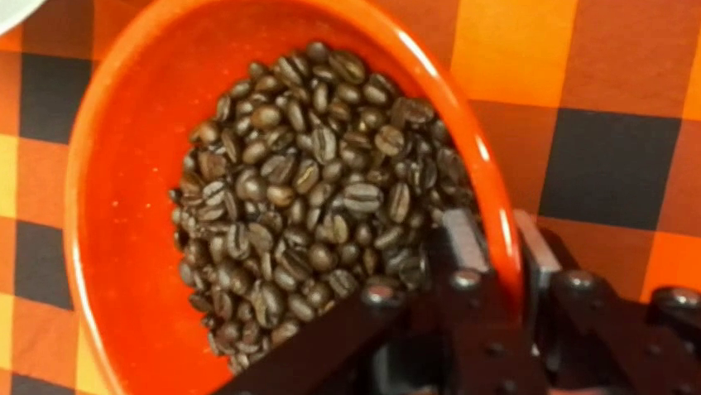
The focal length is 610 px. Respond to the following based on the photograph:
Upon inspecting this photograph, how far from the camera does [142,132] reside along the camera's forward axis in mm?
203

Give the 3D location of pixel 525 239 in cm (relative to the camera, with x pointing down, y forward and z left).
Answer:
(1.0, 14.9, -4.3)

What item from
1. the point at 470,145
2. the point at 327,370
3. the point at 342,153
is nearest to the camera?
the point at 327,370

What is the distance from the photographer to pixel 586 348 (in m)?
0.11

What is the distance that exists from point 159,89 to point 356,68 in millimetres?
64

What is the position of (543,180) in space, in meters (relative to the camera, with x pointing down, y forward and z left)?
(-0.007, 0.224, -0.072)

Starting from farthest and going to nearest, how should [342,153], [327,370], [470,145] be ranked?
[342,153], [470,145], [327,370]

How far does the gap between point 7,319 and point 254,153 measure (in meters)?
0.21

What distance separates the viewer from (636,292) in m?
0.22

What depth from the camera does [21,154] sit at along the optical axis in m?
0.30

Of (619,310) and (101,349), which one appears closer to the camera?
(619,310)

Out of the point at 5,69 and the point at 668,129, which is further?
the point at 5,69

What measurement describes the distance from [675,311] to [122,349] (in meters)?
0.16

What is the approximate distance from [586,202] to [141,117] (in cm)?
15.8

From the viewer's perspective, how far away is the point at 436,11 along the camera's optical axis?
0.23m

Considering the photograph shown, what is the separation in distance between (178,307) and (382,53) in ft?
0.38

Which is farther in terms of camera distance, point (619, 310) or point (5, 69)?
point (5, 69)

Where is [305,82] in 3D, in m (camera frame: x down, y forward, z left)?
(-0.037, 0.194, 0.014)

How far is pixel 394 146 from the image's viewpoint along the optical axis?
18.3 centimetres

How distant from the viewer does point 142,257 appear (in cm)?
21.5

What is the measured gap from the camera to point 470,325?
10.6cm

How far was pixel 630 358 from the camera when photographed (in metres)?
0.10

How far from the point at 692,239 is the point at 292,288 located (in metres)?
0.14
